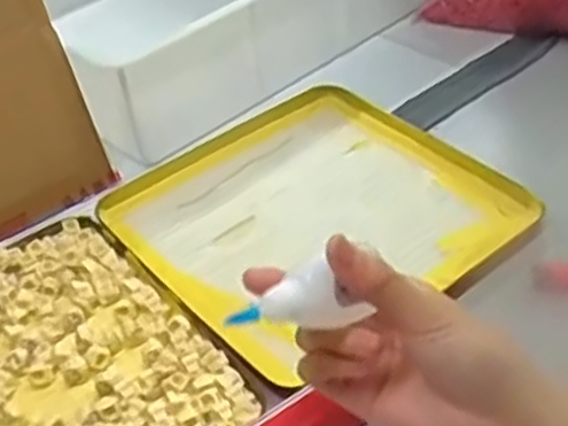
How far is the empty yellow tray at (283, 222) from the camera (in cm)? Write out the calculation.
Endpoints: (97, 216), (543, 207)
Actual size ≈ 32.5 cm
Size in the image = √((543 − 97)² + (216 − 207)²) = 446 px
Focal length ≈ 840 px
Depth = focal length × actual size ÷ size in the image = 840 × 32.5 ÷ 446 = 61.2 cm
